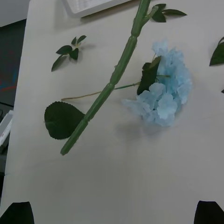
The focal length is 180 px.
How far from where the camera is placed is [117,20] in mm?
622

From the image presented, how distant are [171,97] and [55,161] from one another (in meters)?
0.274

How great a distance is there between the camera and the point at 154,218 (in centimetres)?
29.6

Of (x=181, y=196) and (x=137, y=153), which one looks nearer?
(x=181, y=196)

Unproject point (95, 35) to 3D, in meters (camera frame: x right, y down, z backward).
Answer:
(-0.055, -0.251, -0.607)

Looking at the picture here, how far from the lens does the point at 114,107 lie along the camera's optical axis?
1.427 ft

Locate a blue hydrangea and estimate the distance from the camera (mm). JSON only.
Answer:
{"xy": [164, 90], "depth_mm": 347}

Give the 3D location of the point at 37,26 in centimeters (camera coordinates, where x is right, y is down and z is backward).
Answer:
(-29.8, -34.2, -73.5)

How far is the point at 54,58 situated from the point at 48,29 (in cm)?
19.0

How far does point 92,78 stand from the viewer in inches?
19.80

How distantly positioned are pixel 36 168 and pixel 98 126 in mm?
165

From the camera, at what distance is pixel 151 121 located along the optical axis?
39.2 cm

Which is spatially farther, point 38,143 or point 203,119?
point 38,143

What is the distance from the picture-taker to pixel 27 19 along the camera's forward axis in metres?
0.791

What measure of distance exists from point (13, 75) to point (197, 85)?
6.199 feet

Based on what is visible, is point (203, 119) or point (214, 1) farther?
point (214, 1)

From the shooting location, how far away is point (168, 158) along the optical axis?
34.4 centimetres

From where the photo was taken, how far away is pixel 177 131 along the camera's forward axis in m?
0.368
